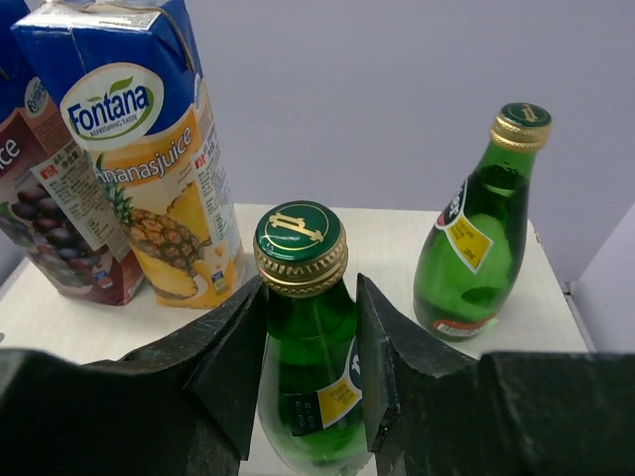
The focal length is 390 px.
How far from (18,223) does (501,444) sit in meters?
0.318

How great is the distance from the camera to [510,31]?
47.1cm

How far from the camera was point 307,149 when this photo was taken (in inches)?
24.00

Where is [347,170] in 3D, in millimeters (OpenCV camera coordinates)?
(36, -107, 633)

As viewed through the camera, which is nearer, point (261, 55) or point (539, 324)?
point (539, 324)

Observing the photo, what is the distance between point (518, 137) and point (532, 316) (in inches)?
7.60

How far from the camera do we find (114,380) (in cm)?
4.4

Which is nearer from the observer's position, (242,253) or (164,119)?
(164,119)

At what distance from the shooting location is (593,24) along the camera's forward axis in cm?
46.1

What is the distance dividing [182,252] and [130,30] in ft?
0.477

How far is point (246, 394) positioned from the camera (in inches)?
4.19

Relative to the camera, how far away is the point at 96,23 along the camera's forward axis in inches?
6.91

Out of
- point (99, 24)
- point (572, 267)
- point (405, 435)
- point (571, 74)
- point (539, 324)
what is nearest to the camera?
point (405, 435)

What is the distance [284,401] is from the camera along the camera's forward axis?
0.151 m

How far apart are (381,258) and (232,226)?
0.147m

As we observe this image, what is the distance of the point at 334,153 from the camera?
0.611m

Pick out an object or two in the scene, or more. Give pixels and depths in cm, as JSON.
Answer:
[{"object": "green bottle", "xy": [307, 341], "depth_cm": 13.4}]

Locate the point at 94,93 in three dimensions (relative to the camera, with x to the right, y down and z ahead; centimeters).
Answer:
(-11.5, -7.1, 19.2)
